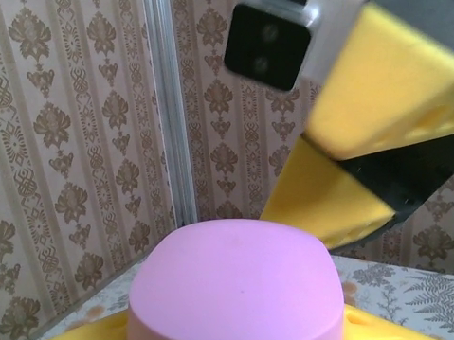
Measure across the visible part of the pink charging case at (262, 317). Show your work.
Actual size ≈ 3.5 cm
Endpoints: (129, 317), (342, 317)
Apparent size = 342 - 129 = 213 px
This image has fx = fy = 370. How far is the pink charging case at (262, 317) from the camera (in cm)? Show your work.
Depth = focal length × actual size / apparent size = 370 × 3.5 / 213 = 6.1 cm
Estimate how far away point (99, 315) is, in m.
0.589
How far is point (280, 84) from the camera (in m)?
0.194
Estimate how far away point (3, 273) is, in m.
0.538
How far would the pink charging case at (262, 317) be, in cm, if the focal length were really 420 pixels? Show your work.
Depth = focal length × actual size / apparent size = 420 × 3.5 / 213 = 6.9 cm
